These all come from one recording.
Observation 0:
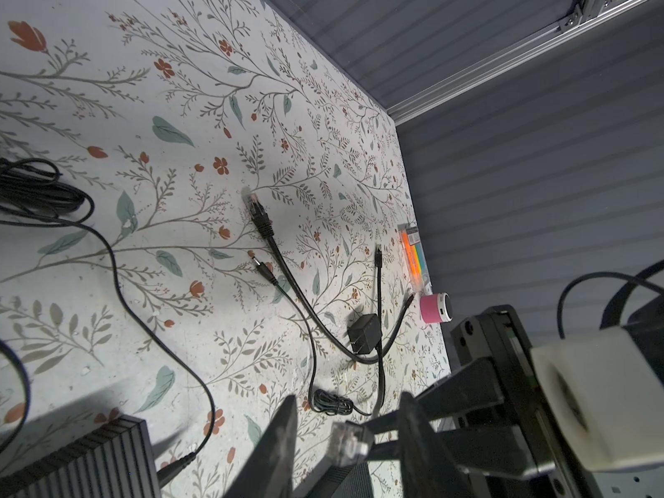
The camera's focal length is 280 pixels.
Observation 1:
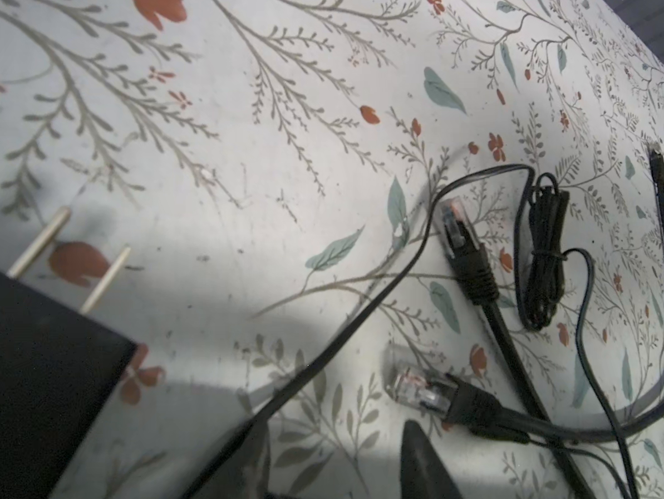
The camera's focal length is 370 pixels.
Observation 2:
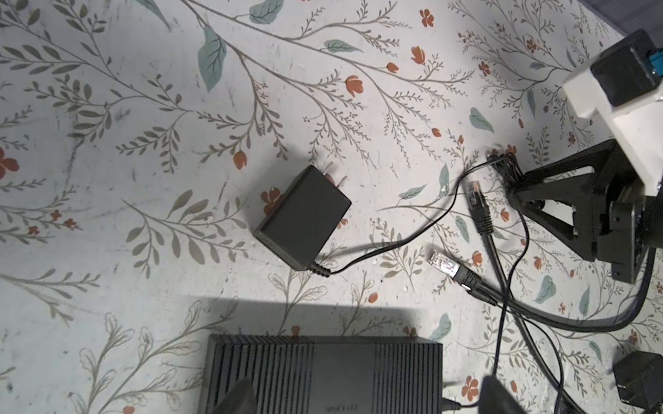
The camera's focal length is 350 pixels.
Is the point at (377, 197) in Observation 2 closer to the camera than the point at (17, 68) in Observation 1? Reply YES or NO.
NO.
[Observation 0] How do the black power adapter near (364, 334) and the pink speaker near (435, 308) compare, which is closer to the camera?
The black power adapter.
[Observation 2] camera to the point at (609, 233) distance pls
8.5 inches.
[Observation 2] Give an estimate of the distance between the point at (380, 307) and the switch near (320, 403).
2.9 inches.
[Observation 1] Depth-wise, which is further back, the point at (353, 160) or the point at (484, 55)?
The point at (484, 55).
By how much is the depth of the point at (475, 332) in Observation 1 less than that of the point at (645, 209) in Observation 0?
14.8 inches.
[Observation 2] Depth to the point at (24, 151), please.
7.1 inches.
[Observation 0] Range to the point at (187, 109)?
9.9 inches.
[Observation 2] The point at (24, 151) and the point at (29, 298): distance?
2.5 inches.
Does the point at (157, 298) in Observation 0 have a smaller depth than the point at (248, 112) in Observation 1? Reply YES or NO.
NO.
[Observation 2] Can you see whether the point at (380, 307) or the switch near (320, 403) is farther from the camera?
The point at (380, 307).
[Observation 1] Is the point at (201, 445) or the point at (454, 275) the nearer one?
The point at (201, 445).
